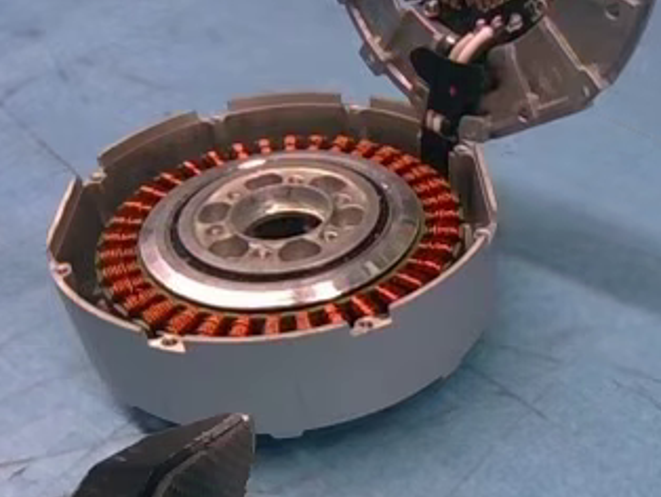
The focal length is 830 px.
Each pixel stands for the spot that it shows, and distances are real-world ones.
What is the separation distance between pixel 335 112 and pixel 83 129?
107mm

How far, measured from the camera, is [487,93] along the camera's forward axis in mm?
195

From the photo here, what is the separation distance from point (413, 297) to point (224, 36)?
21.6 cm

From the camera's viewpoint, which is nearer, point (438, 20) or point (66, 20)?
point (438, 20)

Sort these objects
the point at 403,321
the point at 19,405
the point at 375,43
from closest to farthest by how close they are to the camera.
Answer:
the point at 403,321 < the point at 19,405 < the point at 375,43

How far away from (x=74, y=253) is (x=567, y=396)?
114mm

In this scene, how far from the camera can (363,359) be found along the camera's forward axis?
0.16 m

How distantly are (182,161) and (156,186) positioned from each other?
1.5 cm

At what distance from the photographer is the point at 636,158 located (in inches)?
10.01

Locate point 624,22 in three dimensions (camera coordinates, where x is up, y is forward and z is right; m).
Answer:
(0.044, 0.161, 0.057)

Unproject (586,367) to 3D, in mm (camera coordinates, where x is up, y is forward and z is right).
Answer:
(-27, 186, 59)

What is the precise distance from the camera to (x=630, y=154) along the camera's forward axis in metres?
0.26

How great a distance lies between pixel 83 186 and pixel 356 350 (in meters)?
0.08

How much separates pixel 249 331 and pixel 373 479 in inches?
1.54

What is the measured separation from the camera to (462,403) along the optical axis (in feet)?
0.59

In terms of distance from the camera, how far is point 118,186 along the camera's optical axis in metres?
0.21

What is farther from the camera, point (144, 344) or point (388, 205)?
point (388, 205)

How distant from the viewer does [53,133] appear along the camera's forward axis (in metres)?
0.29

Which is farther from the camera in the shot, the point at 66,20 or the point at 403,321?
the point at 66,20

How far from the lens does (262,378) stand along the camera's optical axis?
0.16m

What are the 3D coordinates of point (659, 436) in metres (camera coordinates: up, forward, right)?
(-0.040, 0.167, 0.070)

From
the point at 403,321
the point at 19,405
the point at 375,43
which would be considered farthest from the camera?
the point at 375,43

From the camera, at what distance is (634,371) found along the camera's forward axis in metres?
0.18
